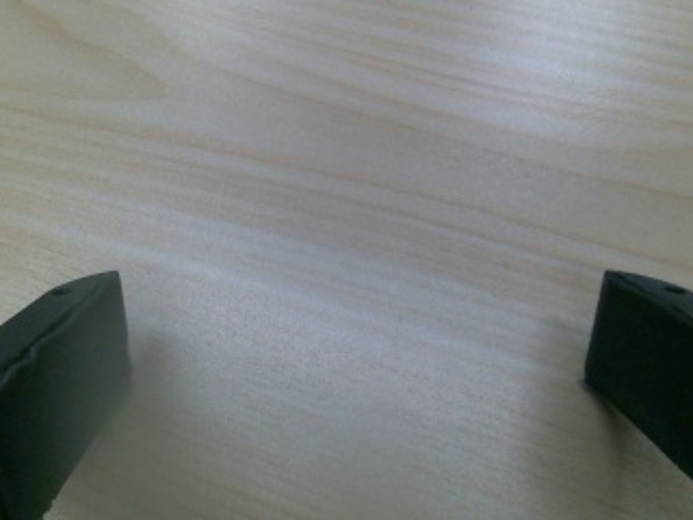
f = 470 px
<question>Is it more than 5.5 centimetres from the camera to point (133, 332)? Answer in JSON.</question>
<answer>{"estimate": true}</answer>
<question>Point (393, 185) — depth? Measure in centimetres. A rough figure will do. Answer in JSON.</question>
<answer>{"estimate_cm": 13}</answer>
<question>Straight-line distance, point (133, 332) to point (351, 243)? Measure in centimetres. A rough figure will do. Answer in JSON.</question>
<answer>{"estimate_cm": 6}</answer>
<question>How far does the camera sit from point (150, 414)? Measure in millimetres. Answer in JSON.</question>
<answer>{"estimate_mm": 106}</answer>
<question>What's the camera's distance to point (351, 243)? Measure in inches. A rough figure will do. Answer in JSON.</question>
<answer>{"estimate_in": 5}</answer>
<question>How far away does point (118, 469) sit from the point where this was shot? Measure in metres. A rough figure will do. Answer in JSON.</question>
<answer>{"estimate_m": 0.10}</answer>
